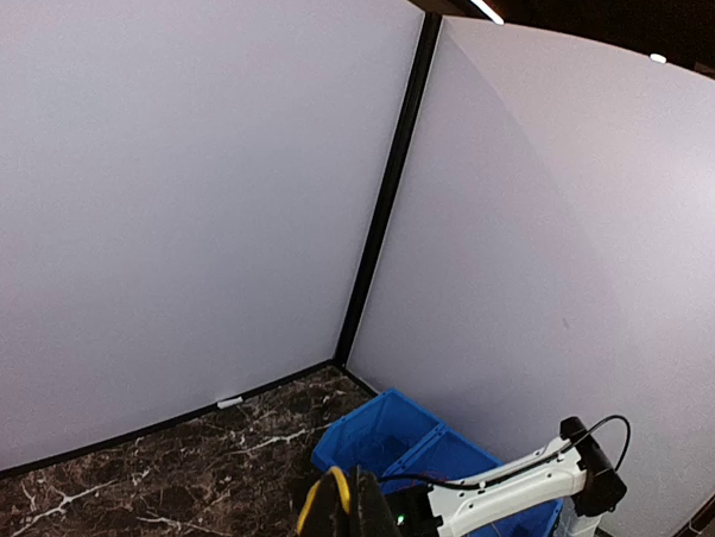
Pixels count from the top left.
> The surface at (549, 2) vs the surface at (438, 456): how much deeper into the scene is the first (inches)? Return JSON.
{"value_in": 89.1}
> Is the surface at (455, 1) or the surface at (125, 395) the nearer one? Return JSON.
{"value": "surface at (125, 395)"}
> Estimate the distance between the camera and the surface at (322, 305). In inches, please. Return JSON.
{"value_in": 40.0}
